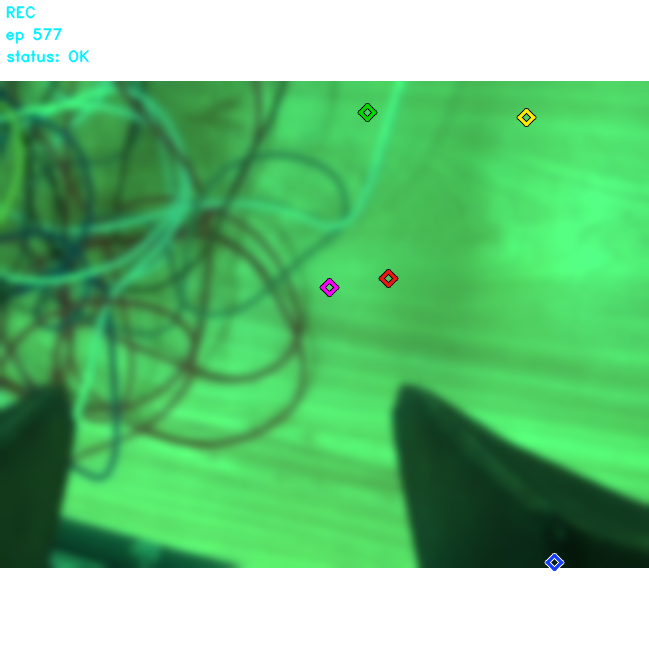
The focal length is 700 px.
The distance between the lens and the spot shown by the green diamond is 256 mm.
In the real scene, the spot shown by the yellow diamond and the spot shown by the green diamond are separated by 54 mm, point to point.
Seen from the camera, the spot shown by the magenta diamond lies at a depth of 277 mm.
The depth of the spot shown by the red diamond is 272 mm.
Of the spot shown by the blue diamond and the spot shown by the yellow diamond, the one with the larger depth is the spot shown by the yellow diamond.
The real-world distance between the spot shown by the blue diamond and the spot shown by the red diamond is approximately 200 mm.
